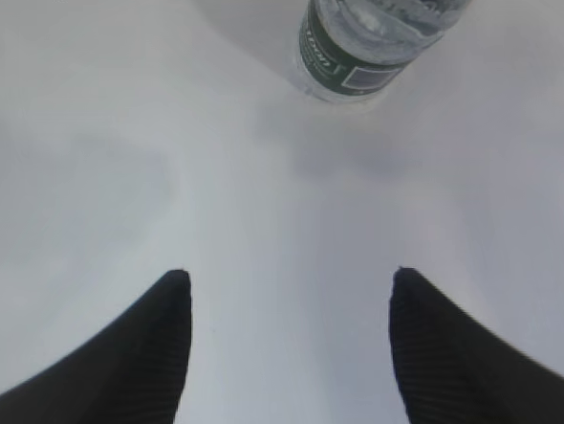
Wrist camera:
<question>tool tip to the bottle, distance please
A) 0.204 m B) 0.395 m C) 0.105 m</question>
<answer>C)</answer>
